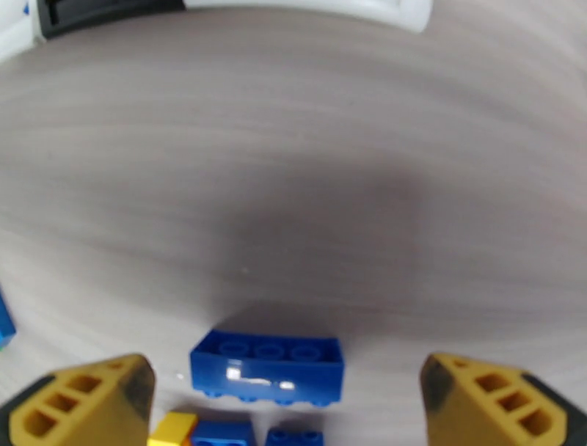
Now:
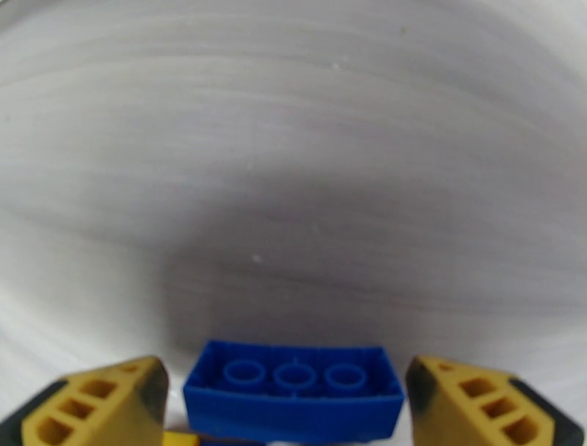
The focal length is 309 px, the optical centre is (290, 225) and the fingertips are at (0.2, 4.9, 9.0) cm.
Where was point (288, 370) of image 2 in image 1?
[265, 348]
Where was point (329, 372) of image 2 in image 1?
[294, 350]
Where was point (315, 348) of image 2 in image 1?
[286, 337]
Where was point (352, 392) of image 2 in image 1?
[309, 361]
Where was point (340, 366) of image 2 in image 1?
[302, 347]
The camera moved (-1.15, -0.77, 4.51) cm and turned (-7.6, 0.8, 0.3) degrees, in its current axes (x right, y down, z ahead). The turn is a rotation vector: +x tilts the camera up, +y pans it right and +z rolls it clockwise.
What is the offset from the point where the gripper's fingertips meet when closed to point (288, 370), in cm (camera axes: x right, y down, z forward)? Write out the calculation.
In image 1: (265, 348)
Lens distortion: small
With the camera's turn undone = (265, 348) rotated by (7.6, -0.8, -0.3) degrees = (262, 303)
Shift in y = 303 - 370 = -67 px
Pixels from centre = 303 - 225 = 78 px
Depth = (focal length * move down - pixels from centre * move ahead) / shift = (309 * (-0.77) - 78 * 4.51) / (-67) = (-237.93 - 351.78) / (-67) = -589.71 / (-67) = 8.8 cm
Right of the camera: about 0.0 cm
Down from the camera: about 4.5 cm
Offset = (right, down, depth) - fingertips = (0.0, 4.5, 8.8) - (0.2, 4.9, 9.0) = (-0.2, -0.4, -0.2) cm
Would the fingertips close on that exact spot? yes
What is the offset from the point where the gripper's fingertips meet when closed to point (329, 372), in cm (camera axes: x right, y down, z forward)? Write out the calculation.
In image 1: (294, 350)
Lens distortion: small
With the camera's turn undone = (294, 350) rotated by (7.6, -0.8, -0.3) degrees = (290, 304)
Shift in y = 304 - 372 = -68 px
Pixels from centre = 304 - 225 = 79 px
Depth = (focal length * move down - pixels from centre * move ahead) / shift = (309 * (-0.77) - 79 * 4.51) / (-68) = (-237.93 - 356.29) / (-68) = -594.22 / (-68) = 8.7 cm
Right of the camera: about 1.2 cm
Down from the camera: about 4.6 cm
Offset = (right, down, depth) - fingertips = (1.2, 4.6, 8.7) - (0.2, 4.9, 9.0) = (1.0, -0.3, -0.3) cm
Would the fingertips close on that exact spot? yes
